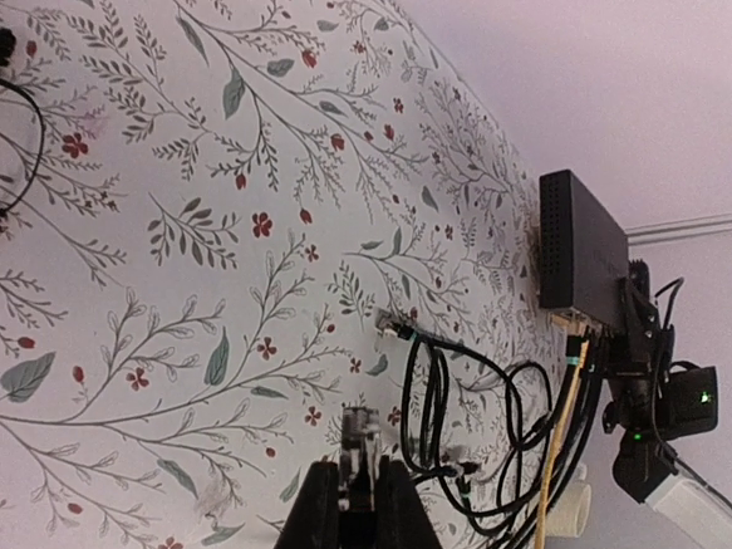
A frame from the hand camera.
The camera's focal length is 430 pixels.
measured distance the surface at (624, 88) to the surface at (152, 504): 66 centimeters.
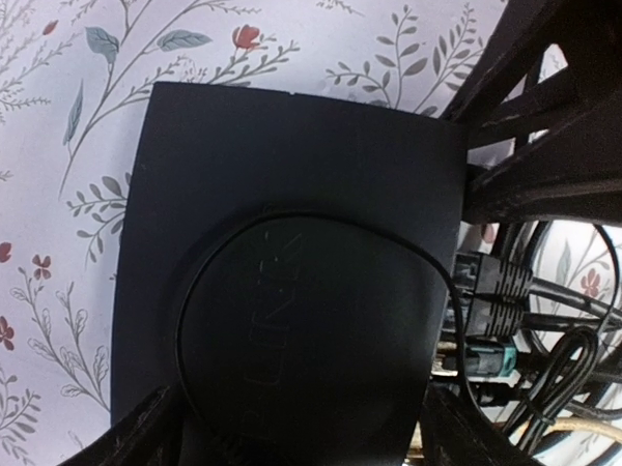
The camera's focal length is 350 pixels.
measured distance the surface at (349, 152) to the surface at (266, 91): 3 centimeters.
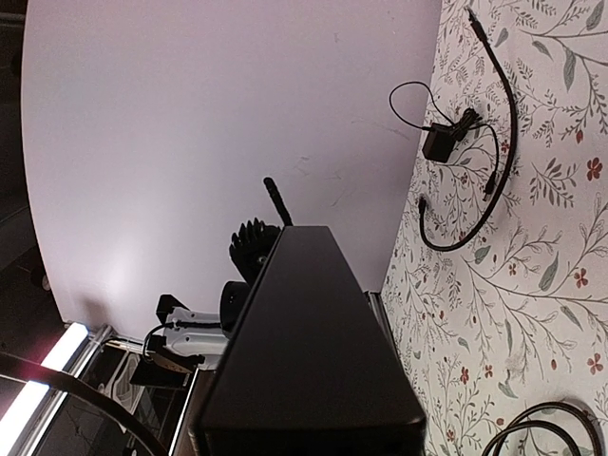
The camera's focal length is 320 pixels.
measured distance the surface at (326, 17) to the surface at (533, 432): 66 centimeters.
